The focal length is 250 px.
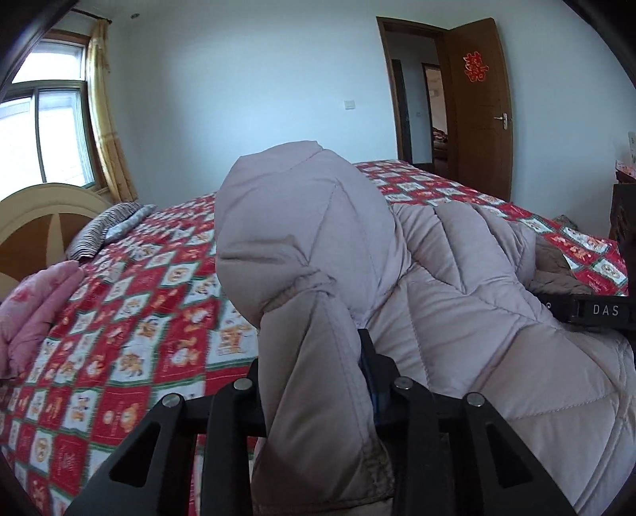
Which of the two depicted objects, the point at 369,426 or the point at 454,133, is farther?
the point at 454,133

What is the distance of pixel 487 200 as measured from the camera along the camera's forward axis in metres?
0.58

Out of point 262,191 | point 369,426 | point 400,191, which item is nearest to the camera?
point 369,426

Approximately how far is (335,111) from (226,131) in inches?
38.93

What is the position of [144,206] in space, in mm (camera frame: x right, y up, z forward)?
(-1100, 422, 1201)

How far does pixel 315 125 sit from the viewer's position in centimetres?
190.2

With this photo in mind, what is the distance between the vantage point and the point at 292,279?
97mm

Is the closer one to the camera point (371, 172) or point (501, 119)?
point (371, 172)

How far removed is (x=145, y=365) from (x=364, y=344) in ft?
1.06

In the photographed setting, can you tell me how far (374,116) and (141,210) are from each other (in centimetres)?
207.7

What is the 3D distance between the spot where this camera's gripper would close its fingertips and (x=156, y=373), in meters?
0.27

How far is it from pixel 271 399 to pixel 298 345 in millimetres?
21

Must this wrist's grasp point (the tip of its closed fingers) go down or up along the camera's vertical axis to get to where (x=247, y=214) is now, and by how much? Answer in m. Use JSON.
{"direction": "up", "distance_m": 0.061}

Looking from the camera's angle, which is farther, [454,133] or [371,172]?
[454,133]

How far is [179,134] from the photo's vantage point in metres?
1.69

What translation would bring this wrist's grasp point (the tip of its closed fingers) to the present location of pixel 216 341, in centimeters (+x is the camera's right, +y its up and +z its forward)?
(-13.6, -5.4, 16.3)

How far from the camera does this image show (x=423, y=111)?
3.27 m

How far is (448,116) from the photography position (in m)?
2.06

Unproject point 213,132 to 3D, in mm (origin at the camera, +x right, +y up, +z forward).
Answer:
(-945, 1252, 1758)

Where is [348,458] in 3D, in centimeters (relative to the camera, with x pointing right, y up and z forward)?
(0.8, -5.3, 5.5)

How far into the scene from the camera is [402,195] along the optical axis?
0.67 meters

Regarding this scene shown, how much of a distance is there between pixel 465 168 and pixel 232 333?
281.1 centimetres

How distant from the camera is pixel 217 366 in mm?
258

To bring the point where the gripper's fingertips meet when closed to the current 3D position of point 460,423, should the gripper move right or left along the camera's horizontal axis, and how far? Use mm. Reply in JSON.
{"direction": "right", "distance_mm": 44}

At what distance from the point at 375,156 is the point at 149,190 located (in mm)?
2225

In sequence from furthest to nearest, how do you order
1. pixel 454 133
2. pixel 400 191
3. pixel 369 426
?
pixel 454 133
pixel 400 191
pixel 369 426

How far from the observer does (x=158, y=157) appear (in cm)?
173.4
